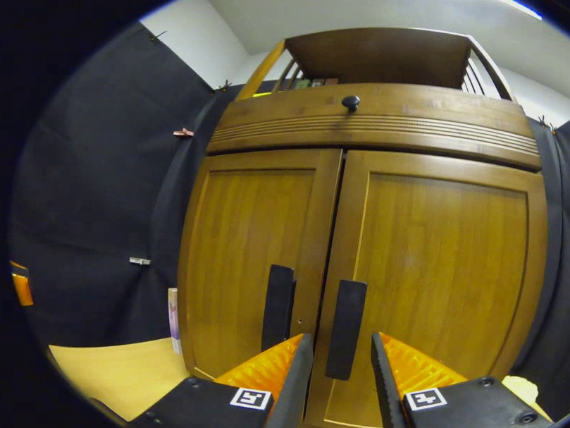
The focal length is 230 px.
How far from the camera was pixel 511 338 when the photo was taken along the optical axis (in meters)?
0.117

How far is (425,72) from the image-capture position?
500 mm

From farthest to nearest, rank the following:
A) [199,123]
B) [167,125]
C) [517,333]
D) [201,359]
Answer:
[199,123], [167,125], [201,359], [517,333]

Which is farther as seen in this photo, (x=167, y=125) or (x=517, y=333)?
(x=167, y=125)

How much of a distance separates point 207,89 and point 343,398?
1.502 meters

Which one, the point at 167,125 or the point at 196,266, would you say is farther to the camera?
the point at 167,125

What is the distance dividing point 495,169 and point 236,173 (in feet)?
1.211

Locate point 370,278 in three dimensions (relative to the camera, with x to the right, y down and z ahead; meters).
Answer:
(0.093, 0.081, 0.227)

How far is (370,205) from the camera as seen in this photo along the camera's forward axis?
0.245m

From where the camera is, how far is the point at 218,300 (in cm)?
32.7

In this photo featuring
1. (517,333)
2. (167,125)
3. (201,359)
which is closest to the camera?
(517,333)

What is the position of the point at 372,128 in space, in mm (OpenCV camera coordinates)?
(109, -133, 268)

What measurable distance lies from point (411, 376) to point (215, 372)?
426mm

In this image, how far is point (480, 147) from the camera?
0.629ft

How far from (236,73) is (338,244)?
1.649 metres

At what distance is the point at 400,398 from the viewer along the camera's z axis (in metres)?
0.052

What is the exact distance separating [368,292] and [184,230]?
32.2cm

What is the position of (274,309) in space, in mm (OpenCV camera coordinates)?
(-17, 123, 241)

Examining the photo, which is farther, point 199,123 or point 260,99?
point 199,123

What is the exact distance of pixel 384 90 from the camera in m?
0.280

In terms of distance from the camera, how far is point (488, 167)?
181 mm

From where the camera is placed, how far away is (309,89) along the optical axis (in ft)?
1.134

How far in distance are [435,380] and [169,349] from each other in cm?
78.5
